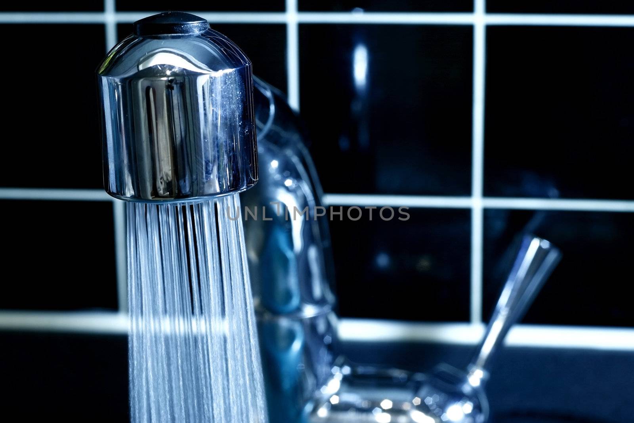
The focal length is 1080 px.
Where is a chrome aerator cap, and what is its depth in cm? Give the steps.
Location: (177, 112)
Edge pixels: (170, 12), (182, 200)
Apparent size = √((182 − 170)² + (200 − 12)²) = 188 px
Actual size ≈ 6.2 cm
Depth = focal length × actual size ÷ apparent size = 1080 × 6.2 ÷ 188 = 35.6 cm
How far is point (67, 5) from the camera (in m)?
0.498
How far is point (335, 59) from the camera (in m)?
0.491
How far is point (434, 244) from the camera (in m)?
0.506
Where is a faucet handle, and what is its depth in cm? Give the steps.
Location: (515, 297)
Edge pixels: (471, 381), (546, 240)
Apparent size = √((546 − 471)² + (381 − 240)²) = 160 px
Actual size ≈ 7.0 cm
Depth = focal length × actual size ÷ apparent size = 1080 × 7.0 ÷ 160 = 47.2 cm
